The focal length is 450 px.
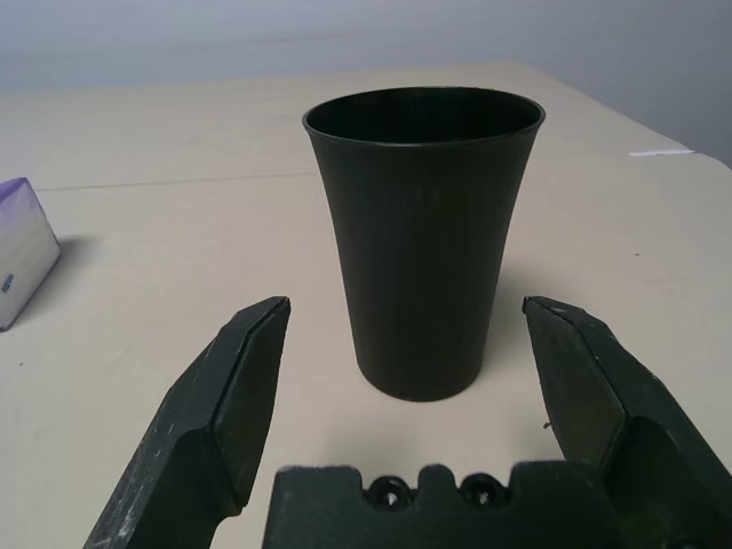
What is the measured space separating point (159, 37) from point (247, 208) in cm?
70.1

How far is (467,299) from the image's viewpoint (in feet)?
0.58

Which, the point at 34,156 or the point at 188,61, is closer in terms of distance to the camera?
the point at 34,156

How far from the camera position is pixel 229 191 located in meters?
0.45

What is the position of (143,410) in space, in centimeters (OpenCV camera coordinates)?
(-10.3, 6.4, 21.4)

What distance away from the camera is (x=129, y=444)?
19.7 cm

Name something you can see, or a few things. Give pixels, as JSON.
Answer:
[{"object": "black cup", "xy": [423, 229]}]

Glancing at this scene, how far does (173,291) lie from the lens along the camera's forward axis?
300 mm

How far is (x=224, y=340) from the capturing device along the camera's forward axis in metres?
0.10

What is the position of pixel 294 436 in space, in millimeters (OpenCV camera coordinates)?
(-28, 70, 197)

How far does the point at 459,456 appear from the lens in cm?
18.3

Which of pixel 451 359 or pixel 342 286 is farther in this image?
pixel 342 286

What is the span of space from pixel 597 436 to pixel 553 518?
0.04 meters

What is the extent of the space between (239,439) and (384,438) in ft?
0.39

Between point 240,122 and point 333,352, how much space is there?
536 millimetres

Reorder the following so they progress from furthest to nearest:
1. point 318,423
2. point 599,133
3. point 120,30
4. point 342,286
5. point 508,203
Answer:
point 120,30 → point 599,133 → point 342,286 → point 318,423 → point 508,203

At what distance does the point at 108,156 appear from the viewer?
0.57 m

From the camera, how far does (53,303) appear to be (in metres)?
0.29
